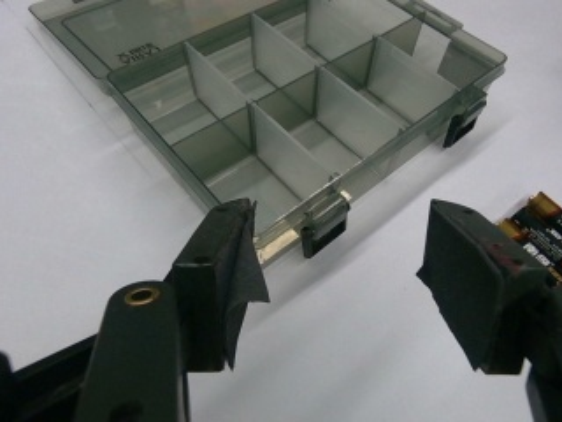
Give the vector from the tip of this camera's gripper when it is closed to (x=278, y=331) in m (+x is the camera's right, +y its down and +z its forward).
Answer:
(-0.018, 0.049, 0.063)

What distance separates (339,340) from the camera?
17.3 cm

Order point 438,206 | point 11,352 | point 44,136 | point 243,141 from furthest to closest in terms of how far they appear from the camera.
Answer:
1. point 44,136
2. point 243,141
3. point 11,352
4. point 438,206

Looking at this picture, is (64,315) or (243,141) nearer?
(64,315)

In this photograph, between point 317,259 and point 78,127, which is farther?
point 78,127

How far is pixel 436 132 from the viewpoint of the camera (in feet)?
0.725

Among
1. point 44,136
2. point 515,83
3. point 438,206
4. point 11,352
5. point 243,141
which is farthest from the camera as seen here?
point 515,83

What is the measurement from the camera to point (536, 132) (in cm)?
24.6

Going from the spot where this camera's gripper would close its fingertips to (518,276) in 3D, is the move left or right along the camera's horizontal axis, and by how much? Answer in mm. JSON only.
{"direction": "right", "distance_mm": 26}

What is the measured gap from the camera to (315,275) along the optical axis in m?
0.189

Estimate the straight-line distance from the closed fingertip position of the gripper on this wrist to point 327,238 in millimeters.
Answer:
75

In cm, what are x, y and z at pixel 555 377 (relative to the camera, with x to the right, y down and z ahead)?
(4.6, 2.8, 6.0)

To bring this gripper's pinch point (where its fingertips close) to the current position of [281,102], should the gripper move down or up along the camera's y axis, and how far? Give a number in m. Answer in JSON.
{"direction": "up", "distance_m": 0.066}

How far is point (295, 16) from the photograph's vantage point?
10.43 inches

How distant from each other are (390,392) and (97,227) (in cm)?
16.5

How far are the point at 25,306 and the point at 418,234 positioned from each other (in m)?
0.196

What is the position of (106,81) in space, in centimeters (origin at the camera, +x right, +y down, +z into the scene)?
(-9.3, -6.9, 20.7)

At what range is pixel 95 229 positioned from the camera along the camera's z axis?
0.665 ft

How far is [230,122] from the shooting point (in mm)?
196

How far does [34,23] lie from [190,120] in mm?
162

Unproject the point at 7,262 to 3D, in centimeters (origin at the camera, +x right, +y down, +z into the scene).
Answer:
(-13.3, 2.5, 19.2)

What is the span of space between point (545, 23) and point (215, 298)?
15.38 inches

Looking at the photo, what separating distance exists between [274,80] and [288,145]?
0.295ft

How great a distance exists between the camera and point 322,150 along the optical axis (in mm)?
233

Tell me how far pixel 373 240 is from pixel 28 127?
218mm

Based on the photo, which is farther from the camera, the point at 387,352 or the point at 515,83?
the point at 515,83

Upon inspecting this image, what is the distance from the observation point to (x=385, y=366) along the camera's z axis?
16.7 centimetres
